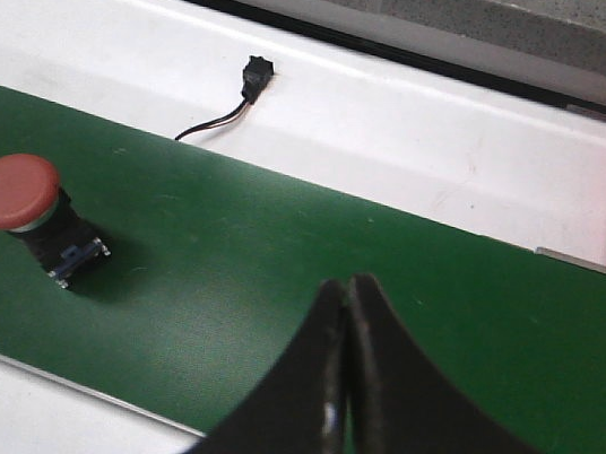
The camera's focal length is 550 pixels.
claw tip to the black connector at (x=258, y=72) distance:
14.2 inches
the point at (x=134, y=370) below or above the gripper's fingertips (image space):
below
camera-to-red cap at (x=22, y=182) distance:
9.3 inches
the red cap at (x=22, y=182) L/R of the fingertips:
left
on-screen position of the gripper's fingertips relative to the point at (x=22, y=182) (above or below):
below
